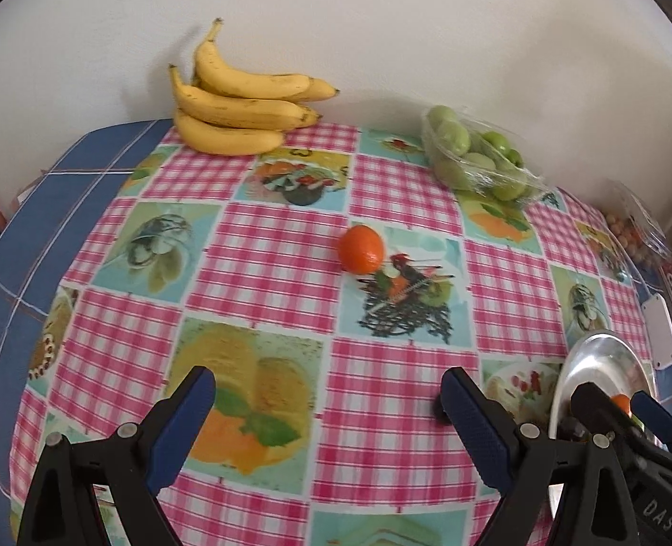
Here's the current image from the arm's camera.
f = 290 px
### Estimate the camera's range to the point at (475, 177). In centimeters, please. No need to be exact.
Roughly 30 cm

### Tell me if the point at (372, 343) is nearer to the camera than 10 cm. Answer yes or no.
No

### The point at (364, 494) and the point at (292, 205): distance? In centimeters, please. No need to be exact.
Roughly 26 cm

